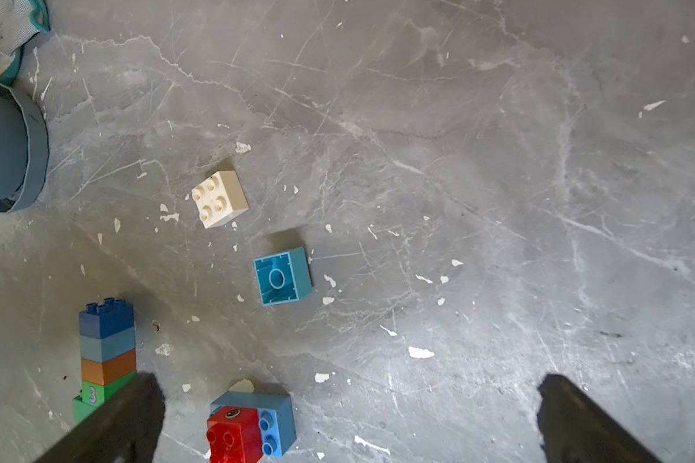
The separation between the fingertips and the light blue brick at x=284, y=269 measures 19 cm.
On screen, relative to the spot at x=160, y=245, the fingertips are lower.
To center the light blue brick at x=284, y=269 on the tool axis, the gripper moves 4 cm to the left and 9 cm down.
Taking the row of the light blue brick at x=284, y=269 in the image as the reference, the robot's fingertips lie below it.
